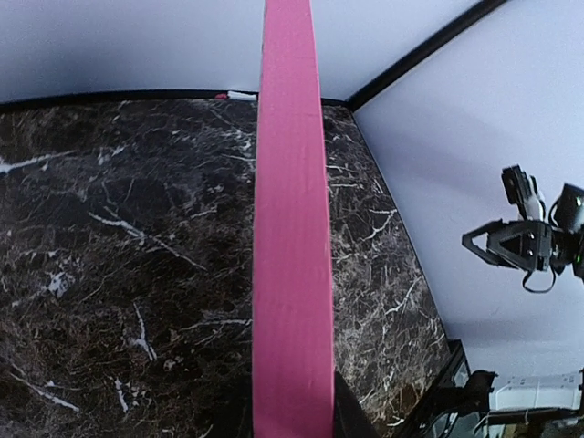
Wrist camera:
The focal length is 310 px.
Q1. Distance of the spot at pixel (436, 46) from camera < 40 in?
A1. yes

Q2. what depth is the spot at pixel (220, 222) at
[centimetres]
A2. around 43.9 cm

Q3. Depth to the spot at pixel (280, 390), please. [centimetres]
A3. around 6.9 cm

